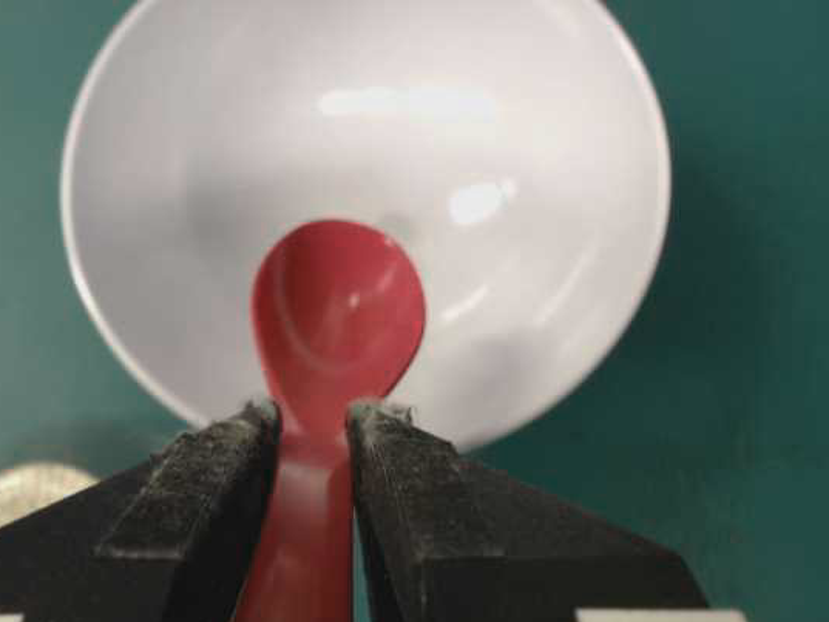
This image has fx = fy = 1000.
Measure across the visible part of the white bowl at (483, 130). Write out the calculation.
Actual size: about 14.9 cm
Opposite edges: (64, 223), (664, 223)
Size in pixels = 664 - 64 = 600 px
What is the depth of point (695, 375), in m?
0.297
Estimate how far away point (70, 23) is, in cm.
34.2
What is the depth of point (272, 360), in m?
0.164
